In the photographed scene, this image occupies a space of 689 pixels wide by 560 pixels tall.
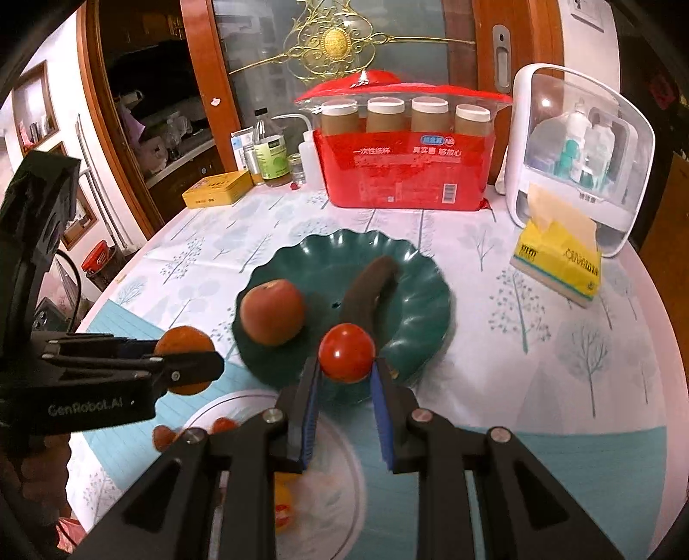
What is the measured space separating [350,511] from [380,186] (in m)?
0.432

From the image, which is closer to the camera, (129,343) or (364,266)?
(129,343)

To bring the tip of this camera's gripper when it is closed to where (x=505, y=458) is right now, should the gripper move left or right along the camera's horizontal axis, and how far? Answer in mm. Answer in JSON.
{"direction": "right", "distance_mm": 46}

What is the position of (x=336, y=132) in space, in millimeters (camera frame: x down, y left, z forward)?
(-242, 13, 334)

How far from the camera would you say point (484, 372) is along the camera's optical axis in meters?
0.226

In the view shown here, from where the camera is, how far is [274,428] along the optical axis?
0.246 ft

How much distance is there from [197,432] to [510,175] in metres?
0.502

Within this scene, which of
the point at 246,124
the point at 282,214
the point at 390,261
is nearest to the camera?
the point at 390,261

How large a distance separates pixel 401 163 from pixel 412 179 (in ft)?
0.110

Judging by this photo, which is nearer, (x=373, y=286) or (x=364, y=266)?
(x=373, y=286)

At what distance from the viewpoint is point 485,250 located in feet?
1.122

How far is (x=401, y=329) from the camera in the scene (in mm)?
264

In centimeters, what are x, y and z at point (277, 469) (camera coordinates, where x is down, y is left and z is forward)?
(5.5, 2.2, 6.8)

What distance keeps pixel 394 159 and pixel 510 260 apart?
227 millimetres

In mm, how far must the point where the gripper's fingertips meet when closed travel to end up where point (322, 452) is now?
122

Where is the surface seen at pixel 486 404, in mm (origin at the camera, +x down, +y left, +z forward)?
(100, -131, 205)

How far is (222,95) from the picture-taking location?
499 millimetres

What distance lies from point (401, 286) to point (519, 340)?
15.2 cm

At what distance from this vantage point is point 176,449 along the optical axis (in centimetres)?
5.8

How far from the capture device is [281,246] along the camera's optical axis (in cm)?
40.5

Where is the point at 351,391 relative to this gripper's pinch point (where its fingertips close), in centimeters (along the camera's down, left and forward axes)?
(4.5, -0.4, 8.7)

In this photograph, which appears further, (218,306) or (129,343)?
(218,306)

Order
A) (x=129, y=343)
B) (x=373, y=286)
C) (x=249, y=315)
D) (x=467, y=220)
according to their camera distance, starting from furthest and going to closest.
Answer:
(x=467, y=220), (x=373, y=286), (x=249, y=315), (x=129, y=343)

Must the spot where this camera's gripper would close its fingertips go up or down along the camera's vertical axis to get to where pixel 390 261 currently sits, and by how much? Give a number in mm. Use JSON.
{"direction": "up", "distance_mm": 77}

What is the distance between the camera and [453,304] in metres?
0.286

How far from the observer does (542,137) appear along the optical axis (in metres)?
0.264

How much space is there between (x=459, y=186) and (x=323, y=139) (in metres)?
0.227
